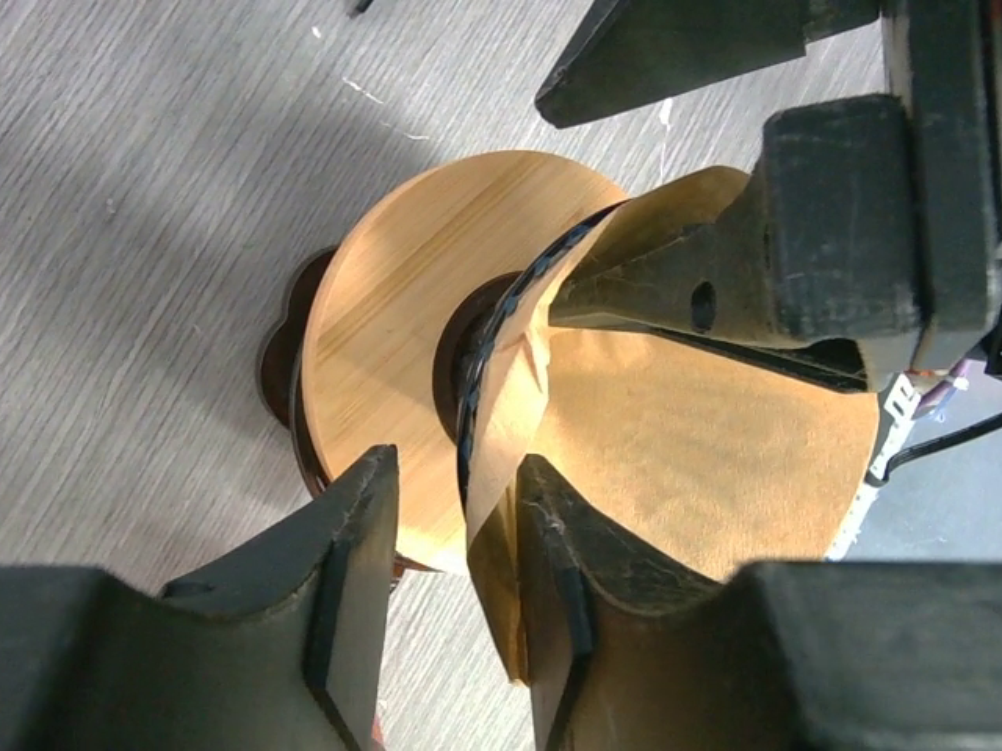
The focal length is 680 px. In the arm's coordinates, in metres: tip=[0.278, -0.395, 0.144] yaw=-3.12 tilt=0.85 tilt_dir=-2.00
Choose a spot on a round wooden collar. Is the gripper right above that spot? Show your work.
Round wooden collar: pixel (462, 226)
Going straight down, the gripper lands at: (405, 435)
Error right in the picture ≈ 0.016 m
Error up in the picture ≈ 0.054 m
Picture right, in the arm's axes = (cos(yaw), sin(yaw)) = (cos(-3.12), sin(-3.12)) = (-1.000, -0.022)
Picture up, in the arm's axes = (-sin(yaw), cos(yaw)) = (0.022, -1.000)
Move = error right · picture right + error up · picture up = 0.016 · (-1.000, -0.022) + 0.054 · (0.022, -1.000) = (-0.015, -0.054) m
Goal = tip + move = (0.278, -0.395) + (-0.015, -0.054) = (0.263, -0.449) m
Length of the move = √((-0.015)² + (-0.054)²) = 0.056 m
Lined up (within 0.02 m)? 0.056 ≥ 0.02, so no
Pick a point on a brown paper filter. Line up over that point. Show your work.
Brown paper filter: pixel (716, 452)
Going straight down, the gripper lands at: (405, 435)
Error right in the picture ≈ 0.064 m
Error up in the picture ≈ -0.002 m
Picture right, in the arm's axes = (cos(yaw), sin(yaw)) = (cos(-3.12), sin(-3.12)) = (-1.000, -0.022)
Picture up, in the arm's axes = (-sin(yaw), cos(yaw)) = (0.022, -1.000)
Move = error right · picture right + error up · picture up = 0.064 · (-1.000, -0.022) + (-0.002) · (0.022, -1.000) = (-0.064, 0.001) m
Goal = tip + move = (0.278, -0.395) + (-0.064, 0.001) = (0.214, -0.394) m
Length of the move = √((-0.064)² + 0.001²) = 0.064 m
Lined up to begin with (within 0.02 m)? 0.064 ≥ 0.02, so no
